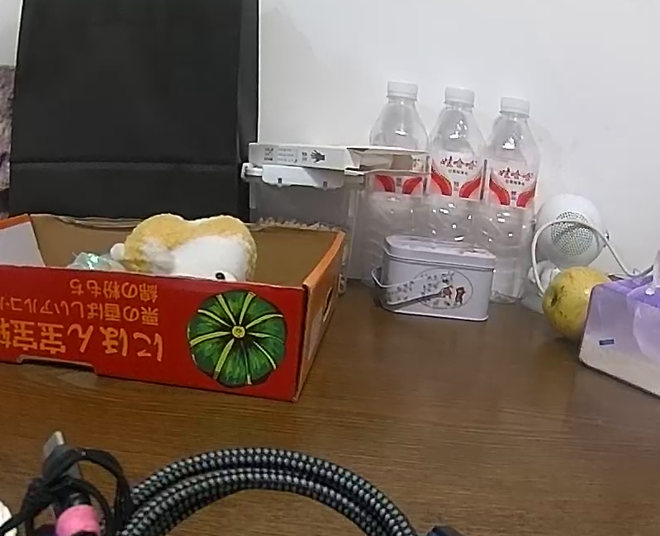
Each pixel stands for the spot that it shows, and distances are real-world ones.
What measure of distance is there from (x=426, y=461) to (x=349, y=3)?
0.527 metres

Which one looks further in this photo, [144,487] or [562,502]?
[562,502]

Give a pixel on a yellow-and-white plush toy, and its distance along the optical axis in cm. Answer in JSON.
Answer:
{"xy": [197, 248], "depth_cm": 40.7}

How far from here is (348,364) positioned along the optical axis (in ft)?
1.398

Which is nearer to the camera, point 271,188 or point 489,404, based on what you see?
point 489,404

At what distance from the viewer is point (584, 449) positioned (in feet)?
1.078

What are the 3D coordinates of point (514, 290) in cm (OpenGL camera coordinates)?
(20.3, -1.9, -65.8)

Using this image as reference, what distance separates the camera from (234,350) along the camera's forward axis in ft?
1.146

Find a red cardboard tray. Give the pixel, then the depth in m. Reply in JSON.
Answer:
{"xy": [81, 322], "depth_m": 0.356}

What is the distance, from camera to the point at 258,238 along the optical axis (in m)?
0.562

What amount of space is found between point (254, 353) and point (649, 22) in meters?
0.624

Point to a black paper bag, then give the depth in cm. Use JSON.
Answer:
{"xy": [130, 91], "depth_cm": 56.7}

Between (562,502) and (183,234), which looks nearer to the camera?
(562,502)

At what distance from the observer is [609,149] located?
660 millimetres

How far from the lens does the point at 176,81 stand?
0.560 m

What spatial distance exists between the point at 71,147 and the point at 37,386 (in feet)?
1.062

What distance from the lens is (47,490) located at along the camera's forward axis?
12.4 cm

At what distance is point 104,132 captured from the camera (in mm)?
577

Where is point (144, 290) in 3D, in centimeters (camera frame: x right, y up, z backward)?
(-10.7, -1.1, -34.6)

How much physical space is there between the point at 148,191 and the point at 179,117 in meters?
0.079
